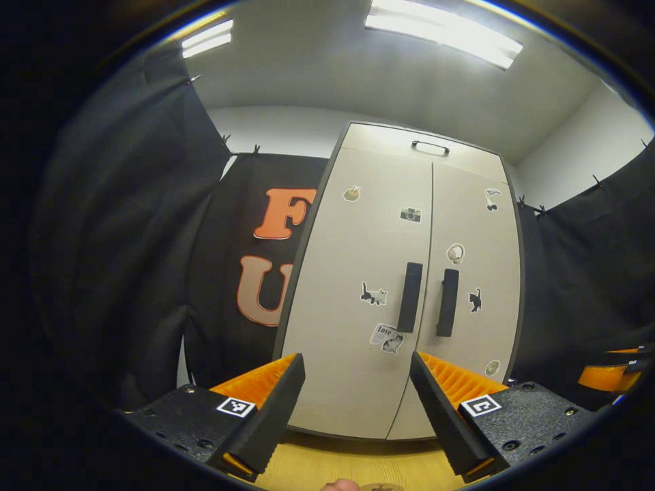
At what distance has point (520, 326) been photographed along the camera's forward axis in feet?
0.986

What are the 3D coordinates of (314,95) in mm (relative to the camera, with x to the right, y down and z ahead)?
(-189, -1649, 1654)

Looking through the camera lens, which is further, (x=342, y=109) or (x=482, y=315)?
(x=342, y=109)

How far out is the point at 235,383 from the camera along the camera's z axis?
3.44 inches

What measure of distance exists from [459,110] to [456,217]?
1745 millimetres

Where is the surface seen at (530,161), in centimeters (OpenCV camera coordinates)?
(181.3, -91.1, 119.5)

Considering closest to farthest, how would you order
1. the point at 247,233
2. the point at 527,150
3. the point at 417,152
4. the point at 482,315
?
the point at 482,315 < the point at 417,152 < the point at 247,233 < the point at 527,150

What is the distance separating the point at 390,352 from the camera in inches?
13.06

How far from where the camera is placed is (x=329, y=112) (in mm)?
1720

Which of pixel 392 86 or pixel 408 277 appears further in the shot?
pixel 392 86

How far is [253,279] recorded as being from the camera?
91.7 cm

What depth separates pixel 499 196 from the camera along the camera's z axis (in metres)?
0.420

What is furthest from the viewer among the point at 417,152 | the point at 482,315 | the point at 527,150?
the point at 527,150

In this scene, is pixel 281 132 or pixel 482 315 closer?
pixel 482 315

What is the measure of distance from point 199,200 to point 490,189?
113.9 cm

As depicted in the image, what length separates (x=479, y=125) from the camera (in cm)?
132.3

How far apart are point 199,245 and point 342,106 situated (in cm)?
186.6

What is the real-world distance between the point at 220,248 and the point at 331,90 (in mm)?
1821

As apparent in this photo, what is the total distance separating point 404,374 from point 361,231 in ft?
1.071

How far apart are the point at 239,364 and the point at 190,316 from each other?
0.348 metres

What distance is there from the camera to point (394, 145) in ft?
1.764

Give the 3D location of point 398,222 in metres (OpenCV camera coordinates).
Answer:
(0.144, -0.054, 0.424)

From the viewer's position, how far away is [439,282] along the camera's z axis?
36.2 centimetres
